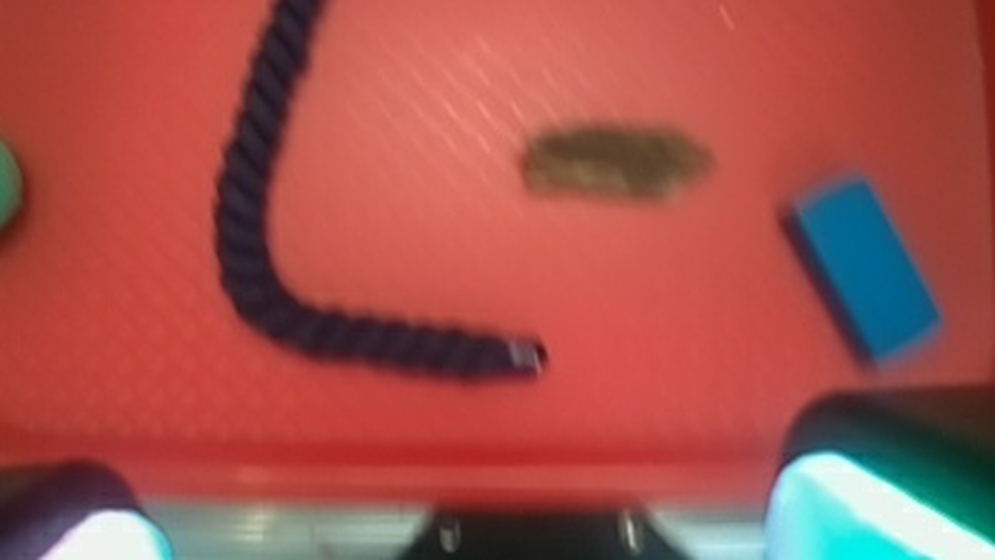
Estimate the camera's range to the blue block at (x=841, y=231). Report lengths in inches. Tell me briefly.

The estimated depth of the blue block at (x=841, y=231) from the camera is 10.6 inches.

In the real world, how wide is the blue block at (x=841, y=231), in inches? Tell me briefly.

The span of the blue block at (x=841, y=231) from edge to edge is 1.2 inches.

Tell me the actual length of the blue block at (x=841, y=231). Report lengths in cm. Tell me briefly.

At full length, the blue block at (x=841, y=231) measures close to 5.8 centimeters.

